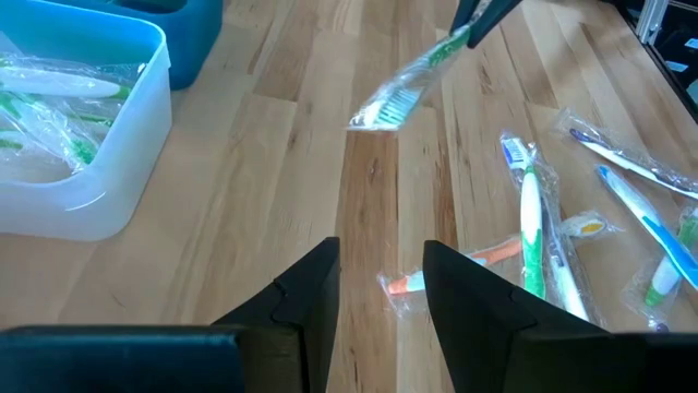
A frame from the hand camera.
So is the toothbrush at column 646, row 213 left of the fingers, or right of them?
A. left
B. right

B

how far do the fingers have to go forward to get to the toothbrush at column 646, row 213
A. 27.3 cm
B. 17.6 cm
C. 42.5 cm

B

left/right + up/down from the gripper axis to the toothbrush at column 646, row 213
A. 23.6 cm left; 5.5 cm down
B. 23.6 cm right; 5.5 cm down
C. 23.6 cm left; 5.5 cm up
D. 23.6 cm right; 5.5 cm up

B

